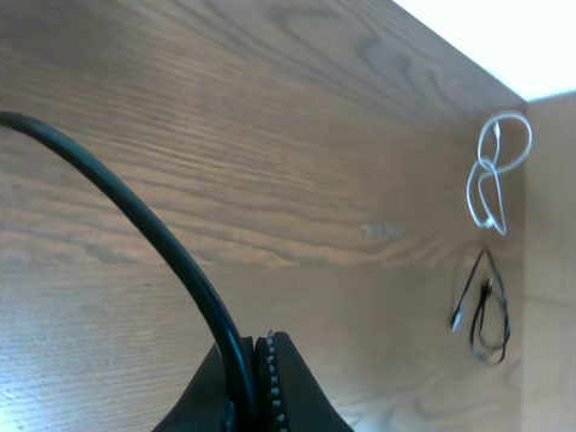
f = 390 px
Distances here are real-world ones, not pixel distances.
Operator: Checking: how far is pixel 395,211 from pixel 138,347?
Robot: ~36.5 centimetres
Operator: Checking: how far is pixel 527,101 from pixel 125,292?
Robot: ~90.8 centimetres
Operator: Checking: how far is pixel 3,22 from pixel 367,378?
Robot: ~49.4 centimetres
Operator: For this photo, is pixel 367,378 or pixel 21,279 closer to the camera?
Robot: pixel 21,279
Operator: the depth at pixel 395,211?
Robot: ~52.8 centimetres
